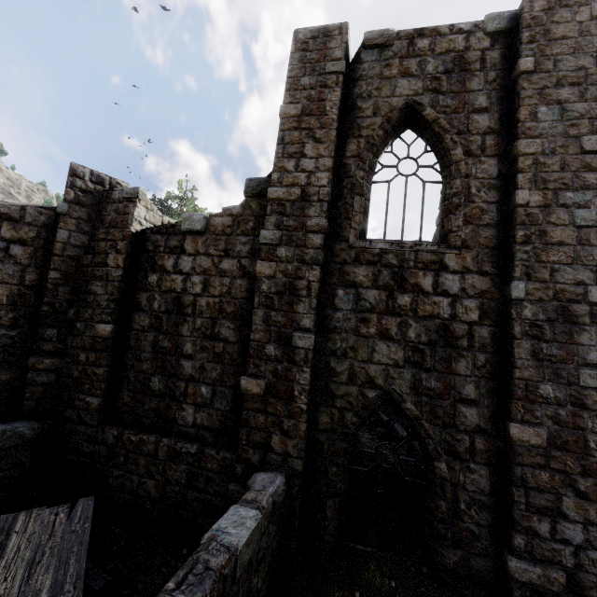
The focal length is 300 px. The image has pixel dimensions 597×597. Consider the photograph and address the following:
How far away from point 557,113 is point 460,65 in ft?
7.14

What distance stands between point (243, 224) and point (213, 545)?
565cm

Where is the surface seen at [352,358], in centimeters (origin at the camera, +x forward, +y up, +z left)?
(580, -117, -104)

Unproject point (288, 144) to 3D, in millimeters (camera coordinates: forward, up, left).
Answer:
(6512, 3368, 214)

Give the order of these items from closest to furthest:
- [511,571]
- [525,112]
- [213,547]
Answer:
[213,547], [511,571], [525,112]

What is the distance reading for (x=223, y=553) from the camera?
326 cm

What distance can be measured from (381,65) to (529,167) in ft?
12.8

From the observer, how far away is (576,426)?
4652 millimetres

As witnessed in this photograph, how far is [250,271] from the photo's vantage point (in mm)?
6574

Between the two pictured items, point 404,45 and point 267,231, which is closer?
point 267,231

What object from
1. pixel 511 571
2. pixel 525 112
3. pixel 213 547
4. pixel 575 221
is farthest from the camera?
pixel 525 112

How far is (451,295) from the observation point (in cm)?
562

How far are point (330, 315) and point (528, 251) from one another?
3.63m

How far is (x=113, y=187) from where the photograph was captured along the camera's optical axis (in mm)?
7812

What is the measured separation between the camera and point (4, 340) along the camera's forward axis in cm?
668

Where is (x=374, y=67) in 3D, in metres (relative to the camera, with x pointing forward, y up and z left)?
(6.72, 5.20, -1.71)

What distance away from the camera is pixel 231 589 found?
3.32 metres

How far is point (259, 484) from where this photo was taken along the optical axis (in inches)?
185

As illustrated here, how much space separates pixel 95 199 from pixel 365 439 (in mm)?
10981

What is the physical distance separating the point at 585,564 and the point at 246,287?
7.11m

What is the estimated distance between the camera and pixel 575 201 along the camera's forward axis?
16.8ft

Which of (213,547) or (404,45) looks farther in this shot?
(404,45)

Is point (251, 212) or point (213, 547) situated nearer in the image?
point (213, 547)
